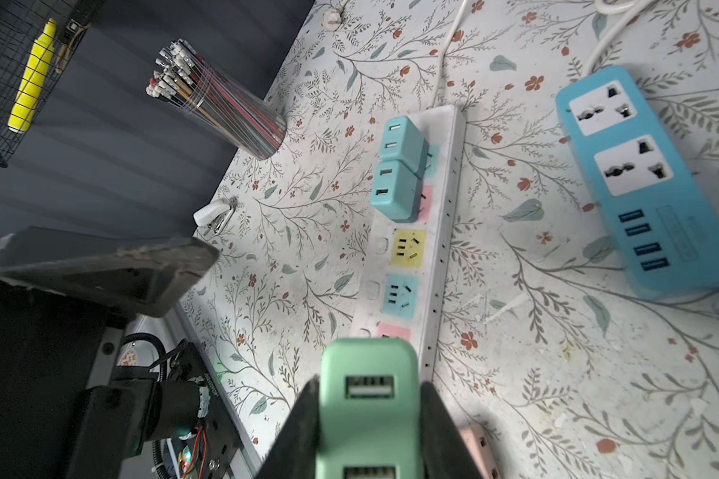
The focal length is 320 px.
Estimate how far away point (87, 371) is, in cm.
14.6
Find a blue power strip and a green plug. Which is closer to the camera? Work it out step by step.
Blue power strip: at (680, 252), depth ≈ 18.7 cm
Green plug: at (370, 470), depth ≈ 7.5 cm
Compare the depths: 7.5 < 18.7
Answer: green plug
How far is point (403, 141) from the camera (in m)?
0.281
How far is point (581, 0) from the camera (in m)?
0.307
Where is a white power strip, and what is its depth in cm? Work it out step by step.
Location: (408, 254)
Edges: (370, 233), (449, 244)
Size in pixels = √((449 − 370)² + (244 − 233)²) = 80 px
Actual size ≈ 8.1 cm
Depth = focal length × actual size ÷ size in pixels = 320 × 8.1 ÷ 80 = 32.4 cm
